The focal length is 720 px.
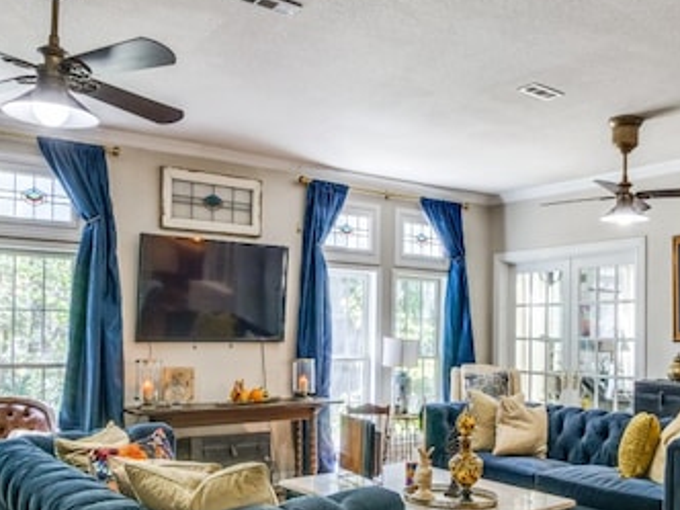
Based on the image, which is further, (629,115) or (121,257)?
(121,257)

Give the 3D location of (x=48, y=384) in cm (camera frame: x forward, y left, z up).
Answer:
(540, 209, -95)

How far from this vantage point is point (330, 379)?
6.58 meters

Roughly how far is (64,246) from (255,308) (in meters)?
1.50

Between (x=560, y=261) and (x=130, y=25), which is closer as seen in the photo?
(x=130, y=25)

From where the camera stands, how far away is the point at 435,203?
7.30 m

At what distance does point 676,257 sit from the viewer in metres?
5.84

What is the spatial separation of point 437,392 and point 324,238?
2.07 meters

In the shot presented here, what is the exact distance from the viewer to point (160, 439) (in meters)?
4.00

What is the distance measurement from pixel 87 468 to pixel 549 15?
111 inches

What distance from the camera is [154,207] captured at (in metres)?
5.85

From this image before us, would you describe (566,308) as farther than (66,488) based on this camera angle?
Yes

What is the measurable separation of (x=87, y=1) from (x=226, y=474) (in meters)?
2.22

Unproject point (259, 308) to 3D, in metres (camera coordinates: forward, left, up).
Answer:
(6.15, 0.66, -0.46)

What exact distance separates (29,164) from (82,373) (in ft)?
4.98

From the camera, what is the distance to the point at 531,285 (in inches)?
291

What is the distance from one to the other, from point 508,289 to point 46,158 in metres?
4.54

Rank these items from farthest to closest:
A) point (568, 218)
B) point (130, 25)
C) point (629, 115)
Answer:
point (568, 218)
point (629, 115)
point (130, 25)

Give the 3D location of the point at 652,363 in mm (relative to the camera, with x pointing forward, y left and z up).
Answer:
(5964, -2712, -937)

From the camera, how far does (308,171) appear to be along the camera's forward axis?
21.6ft

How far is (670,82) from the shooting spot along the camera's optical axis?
13.3 feet

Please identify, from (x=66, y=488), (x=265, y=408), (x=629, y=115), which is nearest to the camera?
(x=66, y=488)

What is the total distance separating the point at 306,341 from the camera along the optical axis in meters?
6.30
